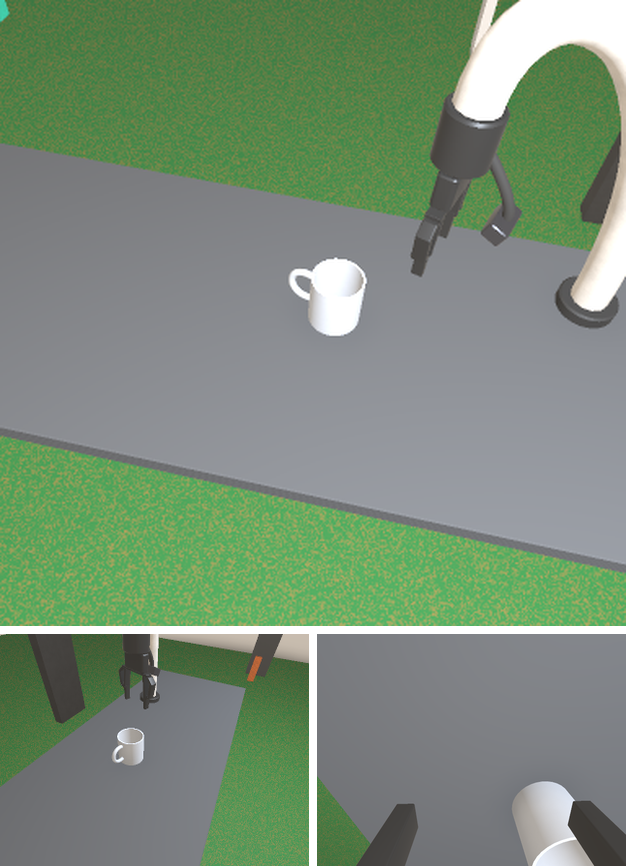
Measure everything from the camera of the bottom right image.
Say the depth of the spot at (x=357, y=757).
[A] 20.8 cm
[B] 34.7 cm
A

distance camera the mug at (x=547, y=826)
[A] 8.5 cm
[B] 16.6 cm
B

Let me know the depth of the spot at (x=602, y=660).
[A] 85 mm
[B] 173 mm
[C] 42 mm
B

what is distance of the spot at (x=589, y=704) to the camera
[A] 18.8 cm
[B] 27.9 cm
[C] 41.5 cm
A

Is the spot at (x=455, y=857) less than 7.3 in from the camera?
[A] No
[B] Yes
A

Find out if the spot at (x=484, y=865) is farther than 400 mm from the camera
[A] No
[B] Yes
A

